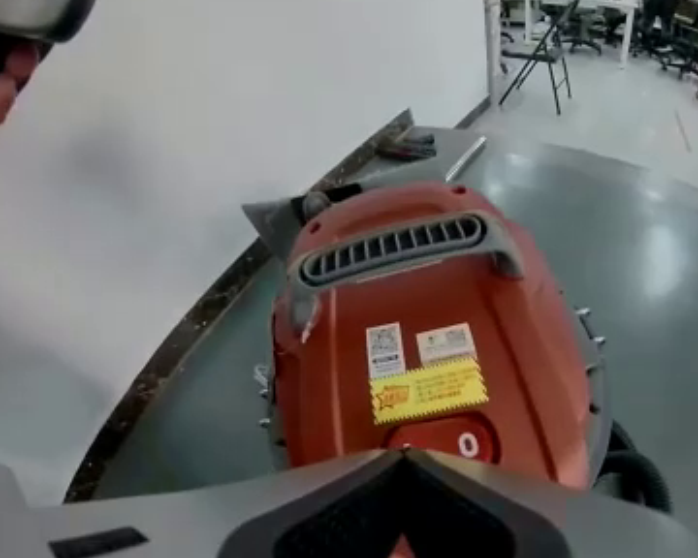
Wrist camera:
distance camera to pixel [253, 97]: 765 mm
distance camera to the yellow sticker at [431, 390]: 145 mm
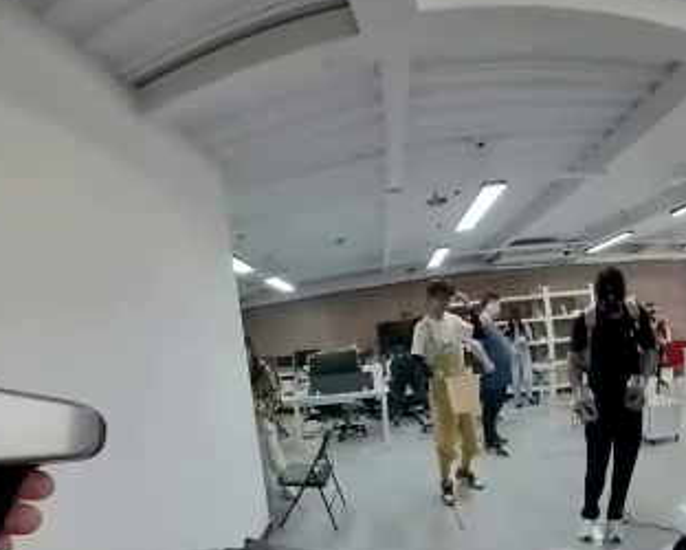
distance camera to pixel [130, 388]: 1030 mm
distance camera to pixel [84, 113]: 1132 mm
